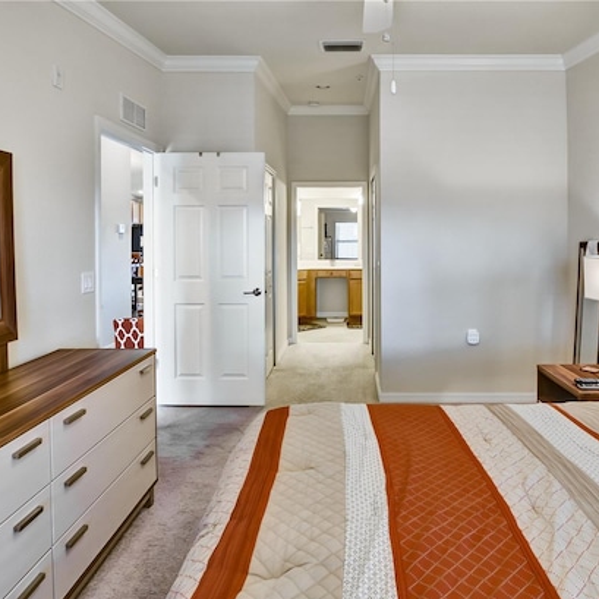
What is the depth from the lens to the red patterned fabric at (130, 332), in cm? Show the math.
Opposite edges: (128, 317), (128, 349)
Actual size across the view ~ 19.8 cm
Size in the image = 349 - 317 = 32 px
Focal length ~ 490 px
Depth = focal length * actual size / size in the image = 490 * 19.8 / 32 = 303.2 cm
